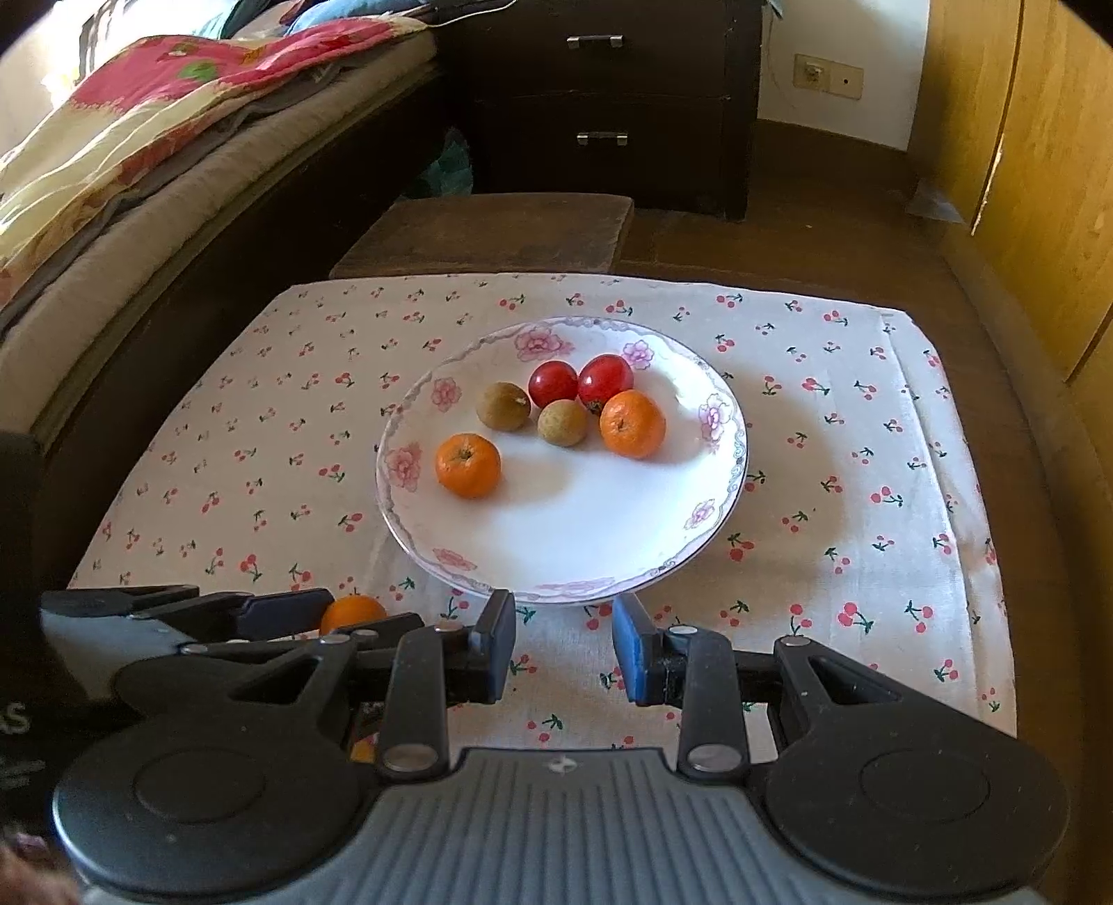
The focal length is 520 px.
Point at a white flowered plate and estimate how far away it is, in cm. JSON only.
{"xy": [557, 557], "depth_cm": 24.3}
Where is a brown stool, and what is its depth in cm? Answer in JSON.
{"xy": [487, 230], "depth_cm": 45.1}
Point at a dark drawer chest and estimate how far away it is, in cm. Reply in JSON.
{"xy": [611, 105], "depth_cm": 73.8}
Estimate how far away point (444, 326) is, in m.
0.38
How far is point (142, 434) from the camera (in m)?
0.34
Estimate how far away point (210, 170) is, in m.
0.35
